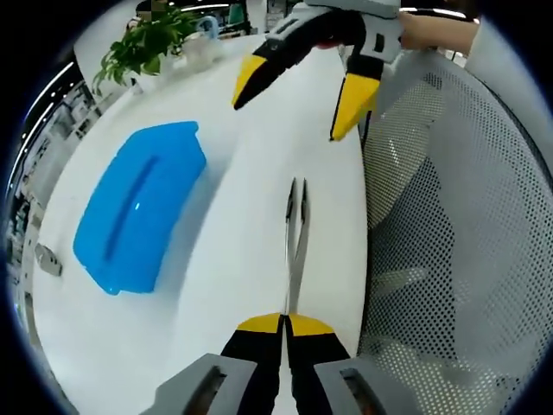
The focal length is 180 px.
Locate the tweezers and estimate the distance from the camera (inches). [290, 268], 5.4 in
